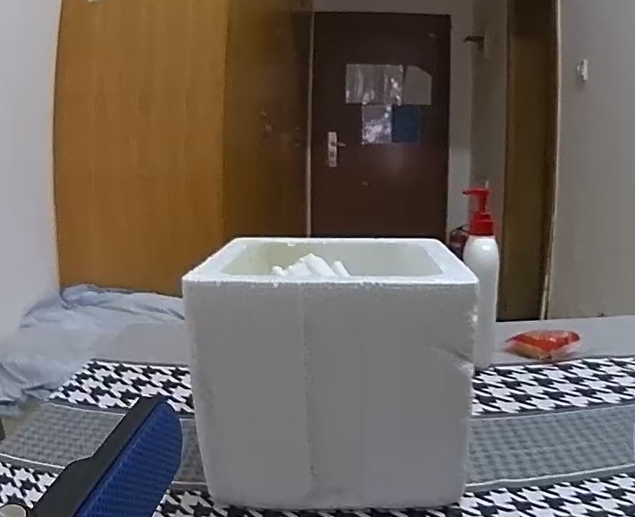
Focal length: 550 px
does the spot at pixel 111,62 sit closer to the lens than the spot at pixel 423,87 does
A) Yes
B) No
A

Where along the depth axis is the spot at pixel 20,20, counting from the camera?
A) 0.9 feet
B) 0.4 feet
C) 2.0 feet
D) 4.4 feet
D

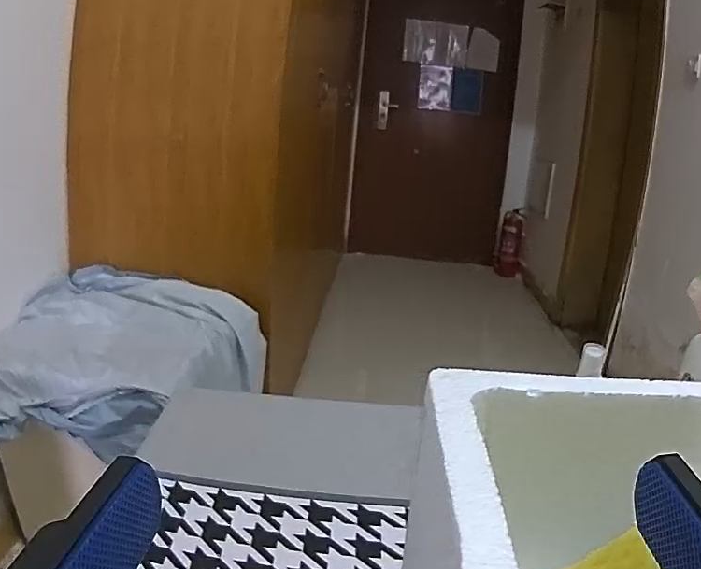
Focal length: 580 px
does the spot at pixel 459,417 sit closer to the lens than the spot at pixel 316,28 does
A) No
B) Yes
B

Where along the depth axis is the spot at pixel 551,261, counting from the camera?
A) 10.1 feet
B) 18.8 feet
A

